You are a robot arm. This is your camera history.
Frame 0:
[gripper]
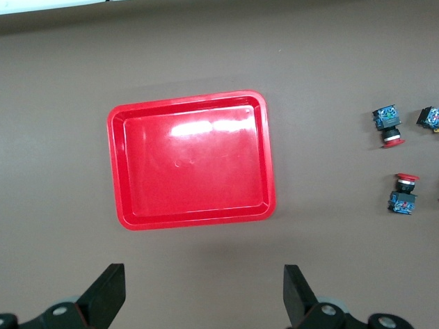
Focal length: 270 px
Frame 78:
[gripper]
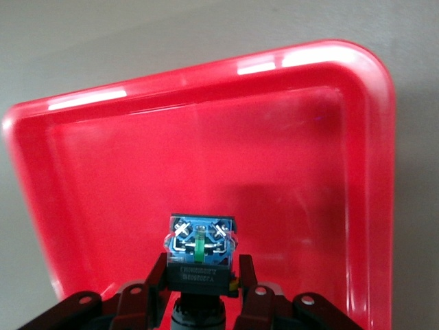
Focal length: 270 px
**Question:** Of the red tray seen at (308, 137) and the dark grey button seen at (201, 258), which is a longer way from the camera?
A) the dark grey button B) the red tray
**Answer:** B

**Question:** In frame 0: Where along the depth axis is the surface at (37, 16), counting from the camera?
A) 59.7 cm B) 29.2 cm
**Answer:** A

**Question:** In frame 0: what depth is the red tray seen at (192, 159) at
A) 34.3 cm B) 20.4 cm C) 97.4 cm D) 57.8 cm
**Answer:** D

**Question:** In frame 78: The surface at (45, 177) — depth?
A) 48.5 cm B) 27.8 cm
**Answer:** B

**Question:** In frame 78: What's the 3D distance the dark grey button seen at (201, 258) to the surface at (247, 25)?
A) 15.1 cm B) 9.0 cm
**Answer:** A

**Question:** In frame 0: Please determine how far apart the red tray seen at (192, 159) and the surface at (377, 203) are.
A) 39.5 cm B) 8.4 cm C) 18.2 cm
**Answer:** A

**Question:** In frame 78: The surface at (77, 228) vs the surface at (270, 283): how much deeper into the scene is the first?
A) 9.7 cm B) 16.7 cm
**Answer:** B

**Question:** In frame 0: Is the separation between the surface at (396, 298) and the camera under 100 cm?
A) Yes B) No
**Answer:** A

